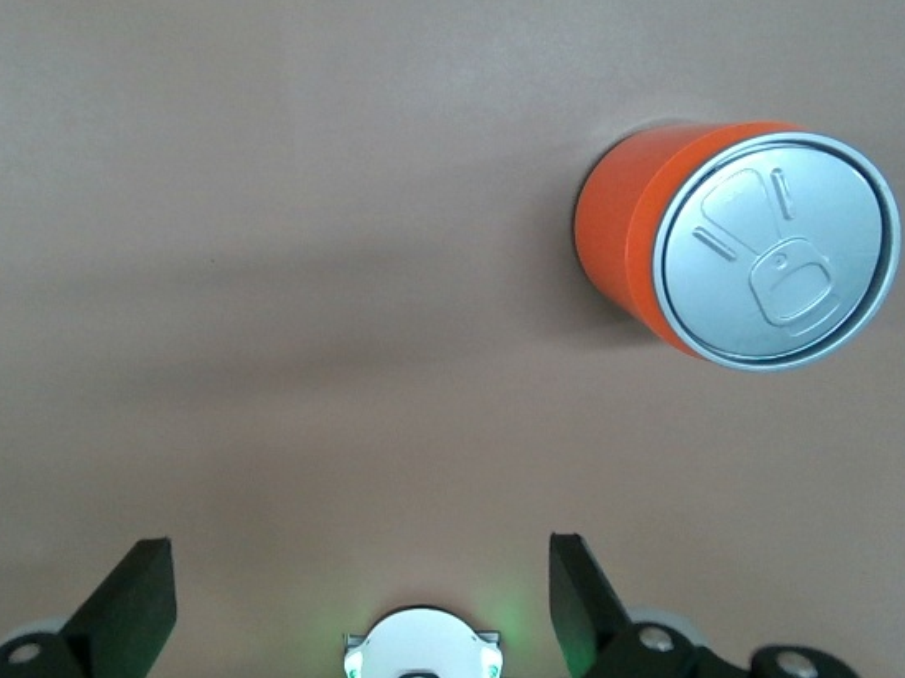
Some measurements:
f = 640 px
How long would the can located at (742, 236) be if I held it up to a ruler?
Around 24.4 centimeters, longest side.

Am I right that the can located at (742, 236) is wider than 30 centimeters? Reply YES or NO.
NO.

